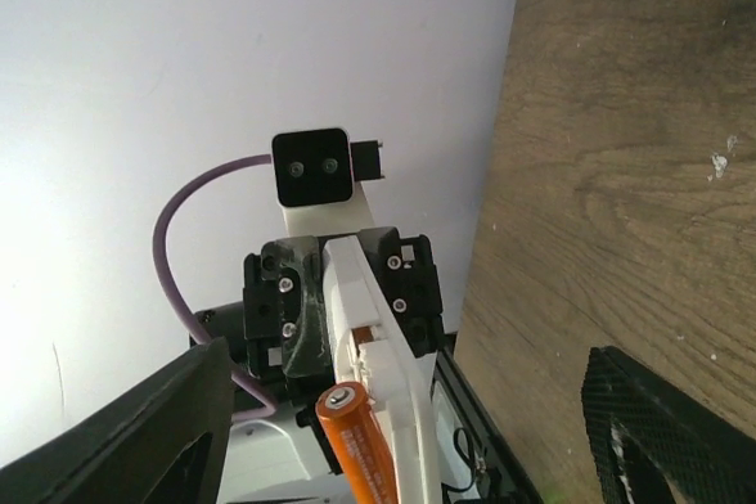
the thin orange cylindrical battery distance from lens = 11 cm
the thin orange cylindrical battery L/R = Left
